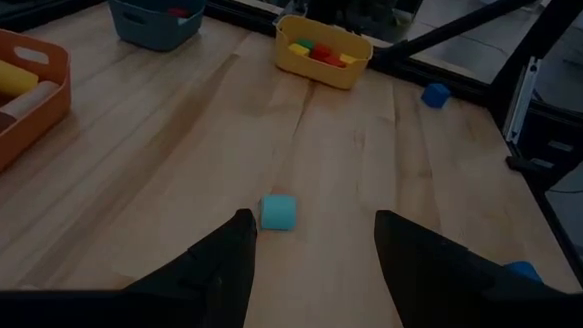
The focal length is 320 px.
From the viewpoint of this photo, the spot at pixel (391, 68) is 607mm away.
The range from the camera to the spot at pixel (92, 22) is 492mm.
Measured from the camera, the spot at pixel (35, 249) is 228mm away.
